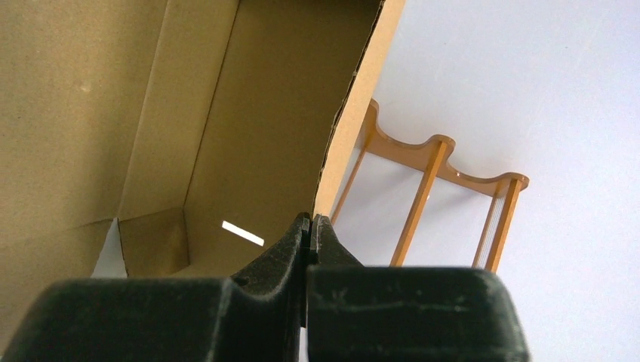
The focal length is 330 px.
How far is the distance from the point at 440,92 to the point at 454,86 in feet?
0.086

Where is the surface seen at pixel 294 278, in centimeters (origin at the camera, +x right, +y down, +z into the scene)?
(-0.7, 2.2, 7.4)

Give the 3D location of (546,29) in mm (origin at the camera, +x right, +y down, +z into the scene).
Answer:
(351, -239, 517)

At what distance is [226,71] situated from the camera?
19.5cm

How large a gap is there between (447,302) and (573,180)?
0.697m

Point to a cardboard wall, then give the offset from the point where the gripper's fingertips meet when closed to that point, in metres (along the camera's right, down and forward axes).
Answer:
[226,113], offset (-0.054, -0.058, 0.047)

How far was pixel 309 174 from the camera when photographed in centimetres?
18.0

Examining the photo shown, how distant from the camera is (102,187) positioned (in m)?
0.150

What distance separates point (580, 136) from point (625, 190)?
124 millimetres

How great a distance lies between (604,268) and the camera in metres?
0.615

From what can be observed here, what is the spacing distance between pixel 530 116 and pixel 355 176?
0.332m

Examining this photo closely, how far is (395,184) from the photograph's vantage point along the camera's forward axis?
27.66 inches

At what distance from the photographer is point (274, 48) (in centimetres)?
18.5

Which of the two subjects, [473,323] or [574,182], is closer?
[473,323]

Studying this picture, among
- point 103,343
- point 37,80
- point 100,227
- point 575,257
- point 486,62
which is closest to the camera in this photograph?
point 103,343

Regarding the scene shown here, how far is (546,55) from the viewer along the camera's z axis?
0.528m

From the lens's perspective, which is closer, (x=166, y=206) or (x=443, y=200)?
(x=166, y=206)

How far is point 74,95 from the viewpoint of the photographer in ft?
0.414
